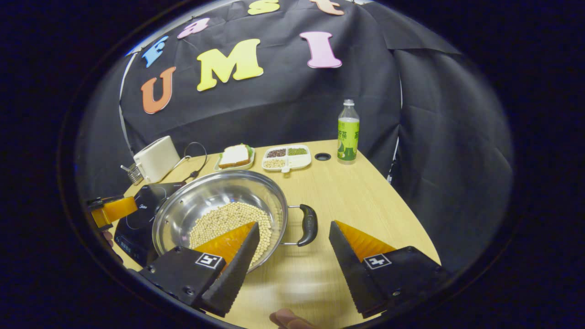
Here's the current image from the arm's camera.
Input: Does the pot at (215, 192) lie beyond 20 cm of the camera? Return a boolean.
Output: true
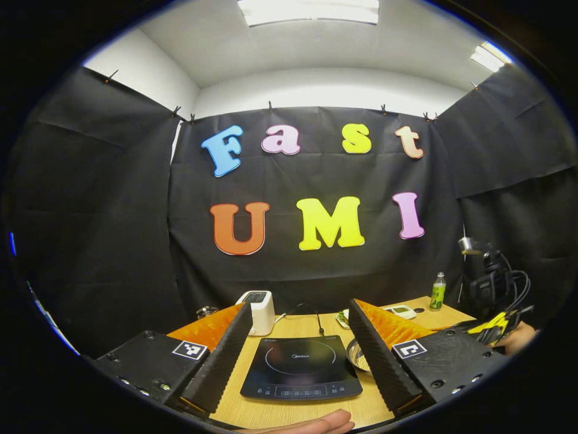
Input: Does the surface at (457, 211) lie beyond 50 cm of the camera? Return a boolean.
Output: true
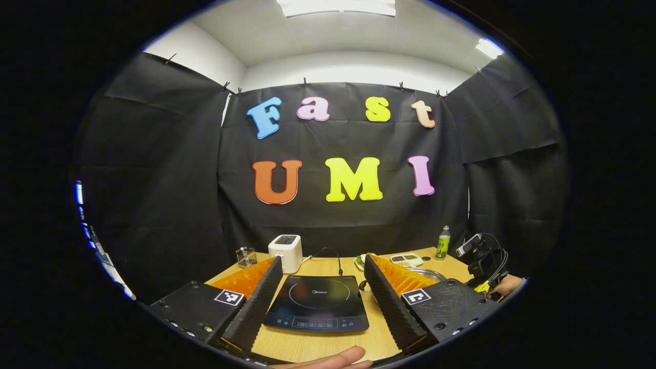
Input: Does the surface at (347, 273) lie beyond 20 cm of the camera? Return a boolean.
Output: true
